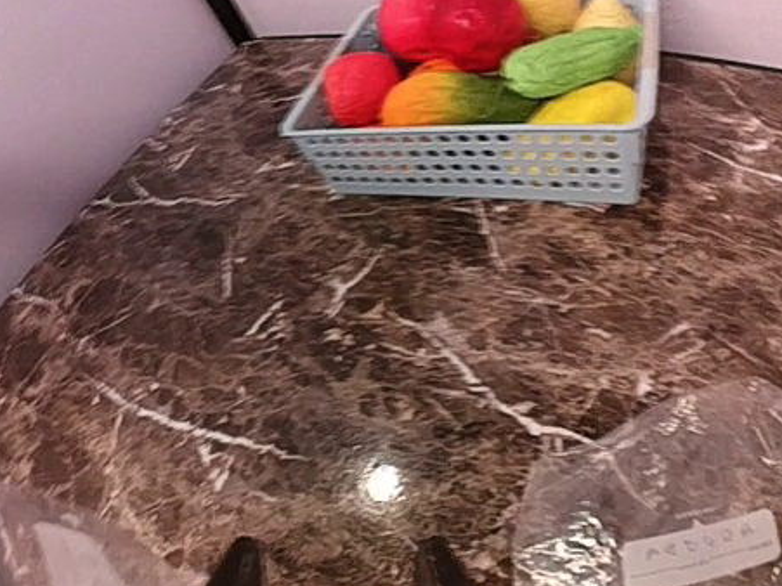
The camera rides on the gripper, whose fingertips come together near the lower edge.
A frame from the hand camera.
How long is a straight line from the fingertips to the food seen at <548, 68> (centimetres)? No need to be exact. -> about 37 centimetres
What is the Euclidean distance from the gripper fingertips to the marble (centimetres)? No need to be exact. -> about 39 centimetres
